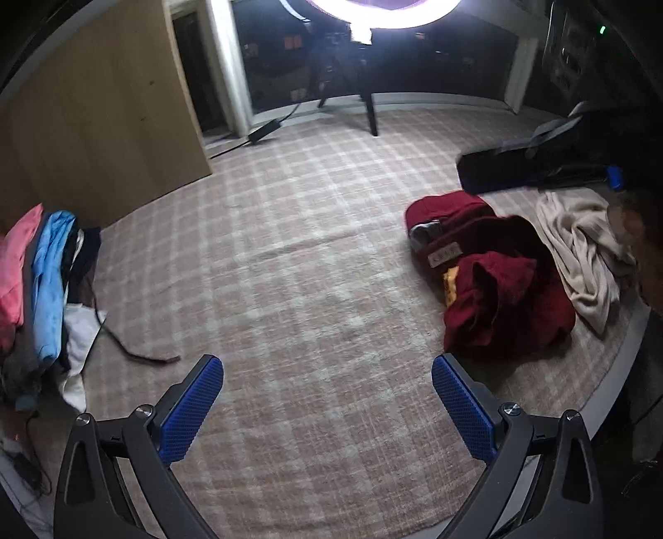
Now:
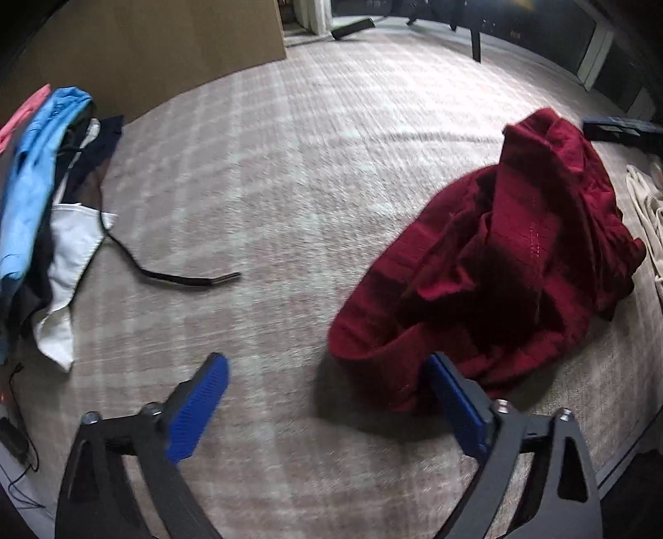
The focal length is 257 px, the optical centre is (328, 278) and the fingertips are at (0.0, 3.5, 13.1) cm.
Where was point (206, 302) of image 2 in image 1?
[164, 372]
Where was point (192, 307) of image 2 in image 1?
[156, 374]
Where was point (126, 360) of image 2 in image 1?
[123, 405]
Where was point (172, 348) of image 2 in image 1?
[148, 398]
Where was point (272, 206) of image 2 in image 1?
[195, 315]
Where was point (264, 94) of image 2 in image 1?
[193, 218]
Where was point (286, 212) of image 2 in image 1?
[202, 320]
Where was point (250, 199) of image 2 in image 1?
[183, 311]
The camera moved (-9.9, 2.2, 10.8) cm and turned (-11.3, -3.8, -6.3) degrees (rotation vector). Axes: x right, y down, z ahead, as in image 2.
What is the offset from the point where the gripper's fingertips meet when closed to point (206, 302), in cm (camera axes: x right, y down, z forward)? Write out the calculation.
In image 1: (164, 372)
Lens distortion: too large to triangulate
Depth: about 14.7 cm
Right of the camera: about -7.6 cm
Down from the camera: about 1.5 cm
From the fingertips = (right, down, depth) - fingertips = (-7.6, 1.5, 14.7) - (0.0, 3.5, 13.1) = (-7.6, -2.0, 1.6) cm
Would closing now pinch that exact spot? no
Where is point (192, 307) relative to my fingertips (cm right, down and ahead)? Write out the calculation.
In image 1: (156, 374)
Lens distortion: too large to triangulate
Depth: about 14.7 cm
Right of the camera: about -8.8 cm
Down from the camera: about 1.8 cm
From the fingertips = (right, down, depth) - fingertips = (-8.8, 1.8, 14.7) - (0.0, 3.5, 13.1) = (-8.8, -1.7, 1.6) cm
Would closing now pinch that exact spot? no
